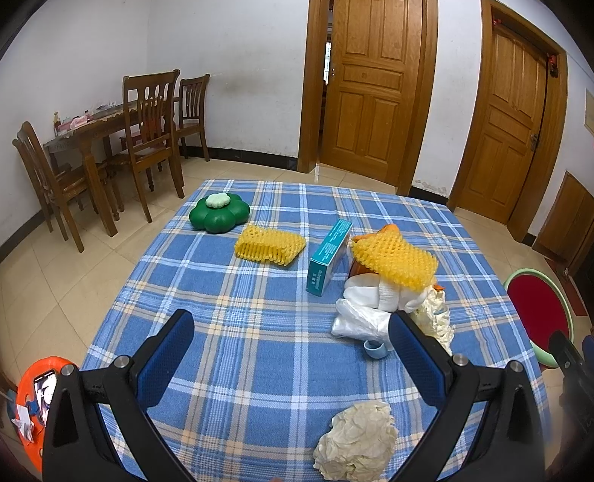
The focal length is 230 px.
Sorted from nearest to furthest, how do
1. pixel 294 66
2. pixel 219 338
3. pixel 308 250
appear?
pixel 219 338 → pixel 308 250 → pixel 294 66

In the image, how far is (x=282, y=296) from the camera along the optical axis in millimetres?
252

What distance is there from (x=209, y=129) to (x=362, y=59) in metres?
1.61

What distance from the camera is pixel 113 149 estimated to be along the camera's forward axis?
1862mm

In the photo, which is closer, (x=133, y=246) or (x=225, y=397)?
(x=225, y=397)

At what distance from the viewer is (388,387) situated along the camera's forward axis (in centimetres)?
16.8

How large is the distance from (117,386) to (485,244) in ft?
6.56

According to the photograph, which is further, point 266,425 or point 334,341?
point 334,341

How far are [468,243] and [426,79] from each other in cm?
154.0

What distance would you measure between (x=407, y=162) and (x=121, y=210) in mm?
2249

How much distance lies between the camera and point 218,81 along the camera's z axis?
170.2 cm

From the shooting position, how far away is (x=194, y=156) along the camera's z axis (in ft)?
7.52

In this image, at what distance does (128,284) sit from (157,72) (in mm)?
2838

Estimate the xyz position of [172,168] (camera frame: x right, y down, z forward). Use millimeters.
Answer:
(-884, -524, 1430)

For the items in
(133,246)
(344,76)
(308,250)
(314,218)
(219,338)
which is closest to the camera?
(219,338)

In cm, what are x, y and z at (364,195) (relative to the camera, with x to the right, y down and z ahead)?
(14.2, -9.5, 46.5)

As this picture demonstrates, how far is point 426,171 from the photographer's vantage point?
1576 mm

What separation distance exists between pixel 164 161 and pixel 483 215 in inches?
133.87

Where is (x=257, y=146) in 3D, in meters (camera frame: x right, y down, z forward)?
(-0.365, -0.884, 2.013)

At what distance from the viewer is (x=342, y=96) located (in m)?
1.75

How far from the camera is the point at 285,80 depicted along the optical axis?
1555 millimetres

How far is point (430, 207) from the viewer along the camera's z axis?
0.46 metres

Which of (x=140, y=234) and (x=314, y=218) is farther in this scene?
(x=140, y=234)
